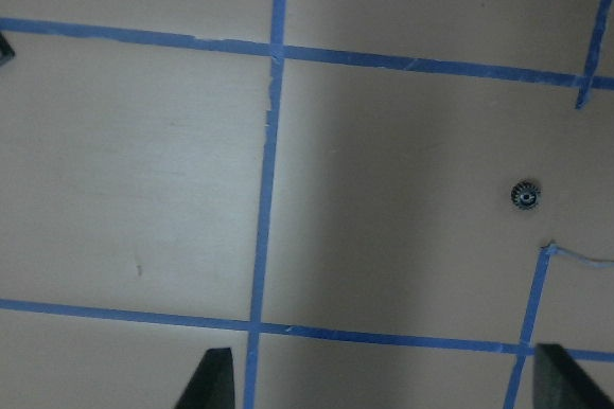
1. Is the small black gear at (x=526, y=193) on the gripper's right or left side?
The small black gear at (x=526, y=193)? right.
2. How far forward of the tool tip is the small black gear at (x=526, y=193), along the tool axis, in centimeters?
Approx. 24.4 centimeters.
